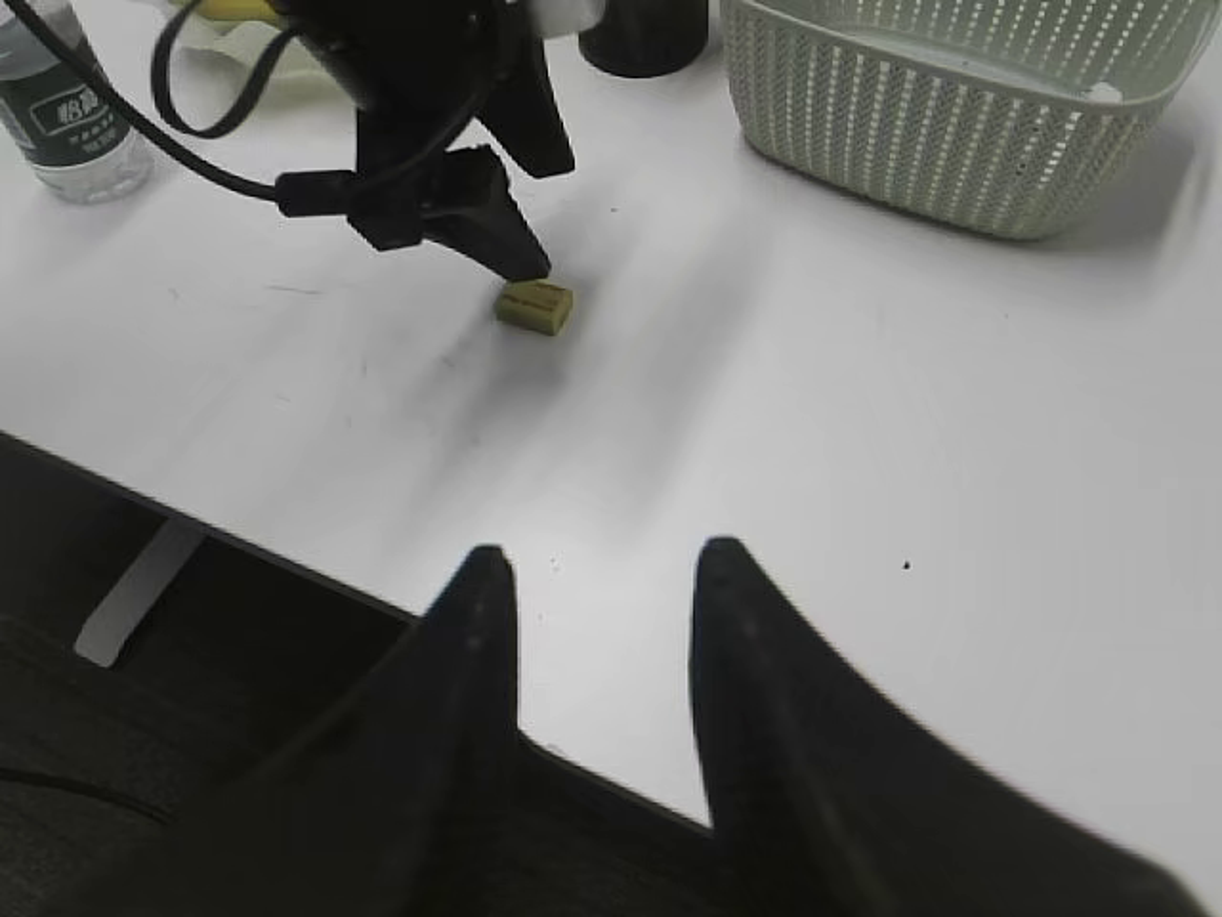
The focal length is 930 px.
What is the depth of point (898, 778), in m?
0.07
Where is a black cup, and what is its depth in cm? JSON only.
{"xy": [640, 37], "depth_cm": 50.5}
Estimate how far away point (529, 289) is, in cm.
42.6
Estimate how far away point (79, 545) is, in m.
1.14
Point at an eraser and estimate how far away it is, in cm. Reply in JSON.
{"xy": [539, 308], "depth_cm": 41.9}
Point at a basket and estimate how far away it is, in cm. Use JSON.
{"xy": [919, 94], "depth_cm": 38.8}
